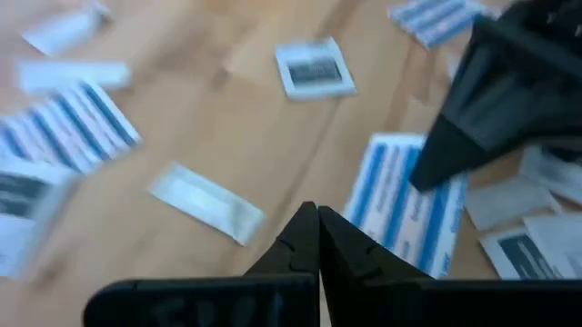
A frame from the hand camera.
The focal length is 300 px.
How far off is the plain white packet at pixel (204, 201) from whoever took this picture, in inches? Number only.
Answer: 6.3
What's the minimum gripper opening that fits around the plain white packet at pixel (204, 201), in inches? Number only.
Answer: 0.9
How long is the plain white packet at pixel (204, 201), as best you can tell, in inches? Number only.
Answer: 2.5
